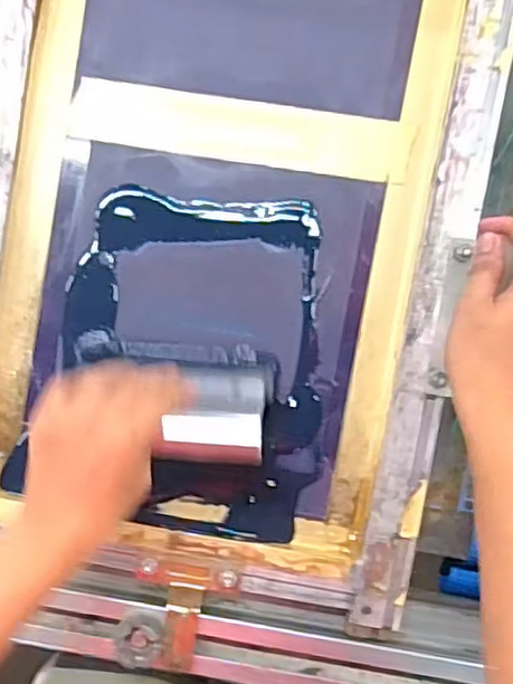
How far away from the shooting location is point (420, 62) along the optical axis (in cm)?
58.7

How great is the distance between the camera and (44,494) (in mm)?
420

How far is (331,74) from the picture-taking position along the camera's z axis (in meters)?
0.593

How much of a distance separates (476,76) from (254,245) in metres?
0.199

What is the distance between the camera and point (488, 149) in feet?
1.836

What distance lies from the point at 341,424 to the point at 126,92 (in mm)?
318

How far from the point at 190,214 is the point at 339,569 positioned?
1.006 feet

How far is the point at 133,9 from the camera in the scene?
0.584m

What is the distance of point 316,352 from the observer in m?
0.576

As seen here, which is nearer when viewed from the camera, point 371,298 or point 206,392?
point 206,392

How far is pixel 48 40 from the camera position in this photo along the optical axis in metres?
0.576

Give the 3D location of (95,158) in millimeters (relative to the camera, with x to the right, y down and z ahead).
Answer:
(-132, -145, 581)

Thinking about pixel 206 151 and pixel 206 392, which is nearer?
pixel 206 392

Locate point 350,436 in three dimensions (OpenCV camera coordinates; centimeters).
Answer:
(7.4, 7.9, 57.3)

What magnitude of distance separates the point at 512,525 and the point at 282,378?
0.217 metres

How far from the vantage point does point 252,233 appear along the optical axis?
57.9cm

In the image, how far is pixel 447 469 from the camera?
57.3 cm

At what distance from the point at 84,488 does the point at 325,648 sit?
0.264 metres

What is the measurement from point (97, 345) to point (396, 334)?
240mm

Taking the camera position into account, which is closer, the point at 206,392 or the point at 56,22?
the point at 206,392

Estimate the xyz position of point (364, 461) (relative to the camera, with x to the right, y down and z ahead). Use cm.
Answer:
(8.6, 9.9, 57.0)
